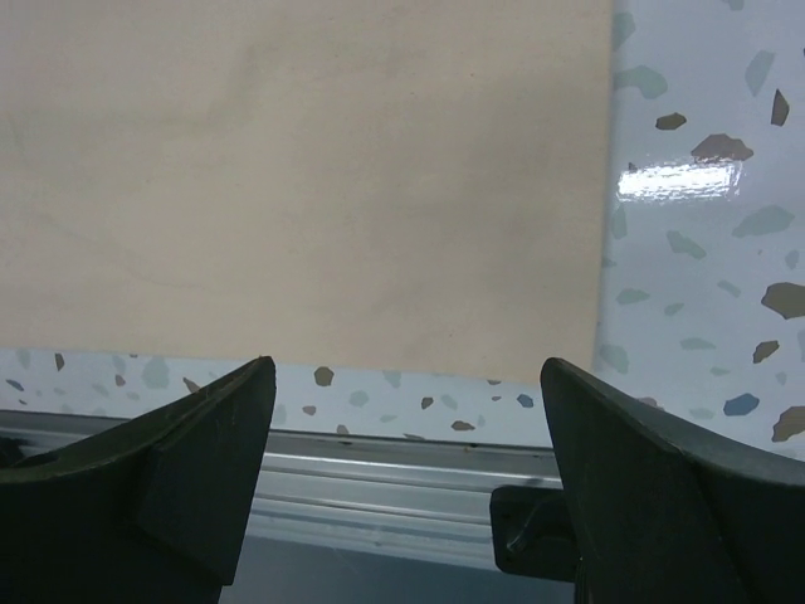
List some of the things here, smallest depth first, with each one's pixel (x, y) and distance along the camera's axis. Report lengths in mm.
beige mat: [383, 184], 228 mm
silver metal rail: [428, 501], 323 mm

